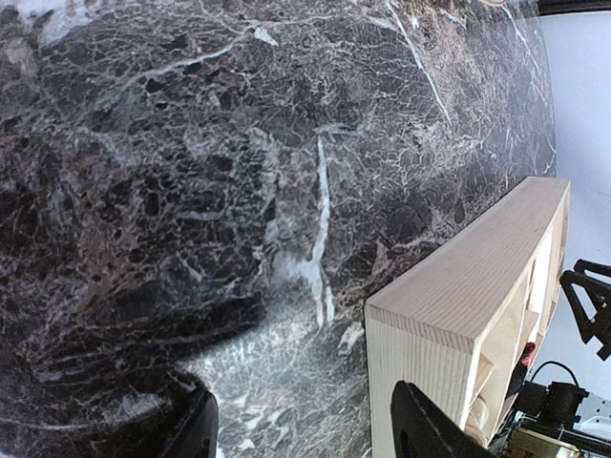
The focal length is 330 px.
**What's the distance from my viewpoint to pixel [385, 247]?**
Looks like 0.142 metres.

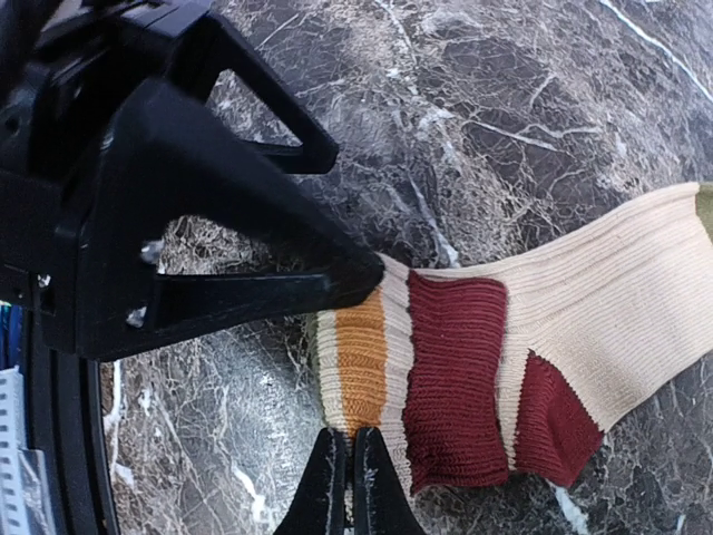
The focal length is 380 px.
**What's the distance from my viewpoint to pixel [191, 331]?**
Looks like 0.091 metres.

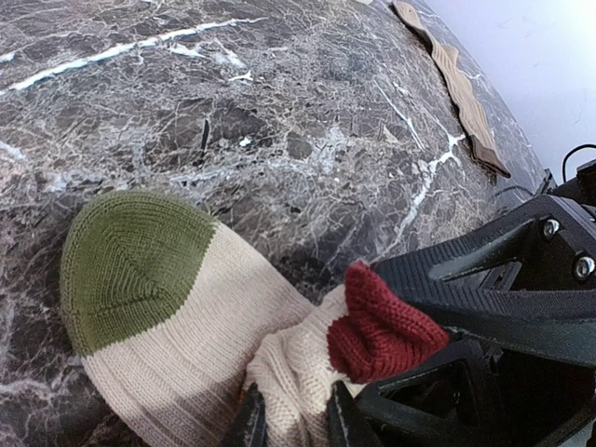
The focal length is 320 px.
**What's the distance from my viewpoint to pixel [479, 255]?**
Looks like 0.084 metres.

